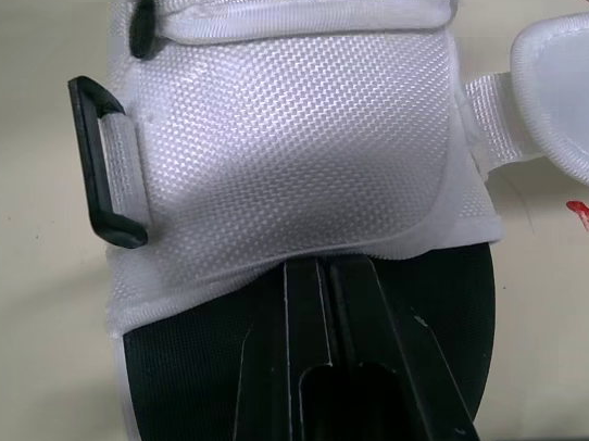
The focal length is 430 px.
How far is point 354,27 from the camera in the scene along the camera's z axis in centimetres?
9.3

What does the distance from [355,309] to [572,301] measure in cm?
10.4

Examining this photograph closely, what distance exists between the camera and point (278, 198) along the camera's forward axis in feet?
0.28

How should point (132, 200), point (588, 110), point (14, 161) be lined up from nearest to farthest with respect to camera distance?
point (132, 200) < point (588, 110) < point (14, 161)

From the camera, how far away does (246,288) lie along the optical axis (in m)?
0.09

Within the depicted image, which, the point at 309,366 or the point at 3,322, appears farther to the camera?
the point at 3,322

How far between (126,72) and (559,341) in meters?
0.14

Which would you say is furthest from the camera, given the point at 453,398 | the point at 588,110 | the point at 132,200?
the point at 588,110

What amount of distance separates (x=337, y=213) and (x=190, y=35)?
4.9 cm

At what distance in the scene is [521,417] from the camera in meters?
0.11

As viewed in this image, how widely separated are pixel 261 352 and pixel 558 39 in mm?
99

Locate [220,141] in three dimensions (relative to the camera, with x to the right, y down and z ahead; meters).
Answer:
(-0.015, -0.016, 0.087)

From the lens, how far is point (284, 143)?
8.6 cm

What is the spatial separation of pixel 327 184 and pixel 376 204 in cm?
1.1

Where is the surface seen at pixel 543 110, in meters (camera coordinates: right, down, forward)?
(0.059, -0.026, 0.102)

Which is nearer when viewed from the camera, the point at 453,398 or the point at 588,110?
the point at 453,398

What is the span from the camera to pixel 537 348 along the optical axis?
0.406 feet

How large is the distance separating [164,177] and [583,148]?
0.323ft

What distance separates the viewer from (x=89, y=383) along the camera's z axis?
96 mm

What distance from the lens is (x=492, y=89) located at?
108 millimetres

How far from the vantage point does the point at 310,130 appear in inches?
3.43

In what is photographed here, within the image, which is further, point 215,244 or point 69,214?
point 69,214

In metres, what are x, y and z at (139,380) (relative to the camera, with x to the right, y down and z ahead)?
(-0.035, 0.037, 0.094)
